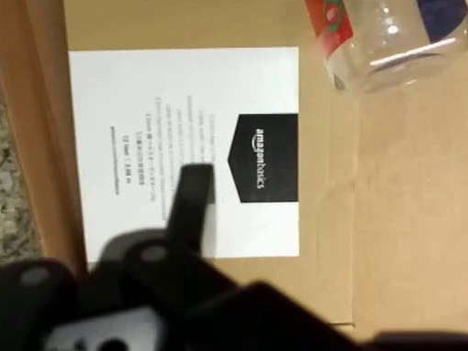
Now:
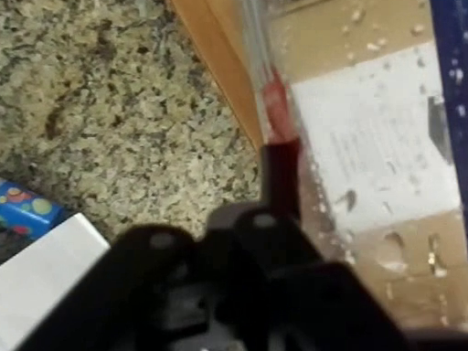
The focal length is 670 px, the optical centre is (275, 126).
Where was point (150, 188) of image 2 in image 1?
out of view
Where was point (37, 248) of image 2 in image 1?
out of view
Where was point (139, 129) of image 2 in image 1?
out of view
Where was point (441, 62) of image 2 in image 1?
moved
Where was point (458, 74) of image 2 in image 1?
moved
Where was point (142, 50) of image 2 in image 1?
out of view
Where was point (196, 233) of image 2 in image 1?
out of view
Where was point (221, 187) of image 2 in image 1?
out of view
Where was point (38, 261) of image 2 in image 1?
out of view
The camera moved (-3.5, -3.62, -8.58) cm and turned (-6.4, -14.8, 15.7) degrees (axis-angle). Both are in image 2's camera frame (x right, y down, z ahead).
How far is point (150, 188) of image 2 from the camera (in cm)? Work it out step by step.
Match in image 1: out of view, so can't triangulate
Depth by eye: about 54.8 cm
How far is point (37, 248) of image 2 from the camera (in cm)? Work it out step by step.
Match in image 1: out of view, so can't triangulate
Depth by eye: about 47.7 cm
